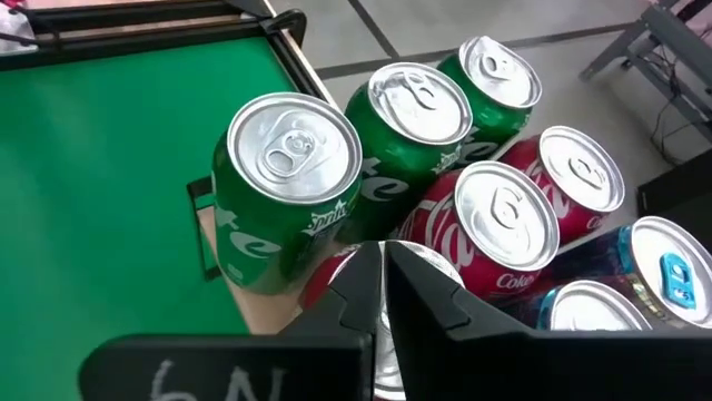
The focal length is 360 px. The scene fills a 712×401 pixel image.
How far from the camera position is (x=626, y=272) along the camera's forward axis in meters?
0.157

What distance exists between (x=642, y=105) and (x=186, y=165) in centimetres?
301.9

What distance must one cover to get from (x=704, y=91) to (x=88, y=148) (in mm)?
3068

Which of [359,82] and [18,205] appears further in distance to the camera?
[359,82]

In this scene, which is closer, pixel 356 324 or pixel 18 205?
pixel 356 324

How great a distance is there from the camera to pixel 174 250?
368mm

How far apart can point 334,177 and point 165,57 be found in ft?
1.487

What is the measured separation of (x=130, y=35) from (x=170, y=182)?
221mm

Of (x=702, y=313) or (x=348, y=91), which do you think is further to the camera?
(x=348, y=91)

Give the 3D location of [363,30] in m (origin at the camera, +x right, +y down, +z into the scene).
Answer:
(0.054, -0.910, 1.961)

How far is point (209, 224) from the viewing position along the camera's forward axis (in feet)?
0.797

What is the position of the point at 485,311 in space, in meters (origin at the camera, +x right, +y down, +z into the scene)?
(0.024, 0.020, 0.065)

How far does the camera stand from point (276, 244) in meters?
0.152

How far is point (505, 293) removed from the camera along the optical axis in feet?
0.514

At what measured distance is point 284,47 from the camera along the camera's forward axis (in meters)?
0.537

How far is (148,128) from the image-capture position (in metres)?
0.424

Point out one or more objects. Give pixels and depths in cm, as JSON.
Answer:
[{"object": "green can", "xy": [292, 167], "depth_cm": 14.2}]

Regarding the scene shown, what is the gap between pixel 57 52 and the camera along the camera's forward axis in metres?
0.420
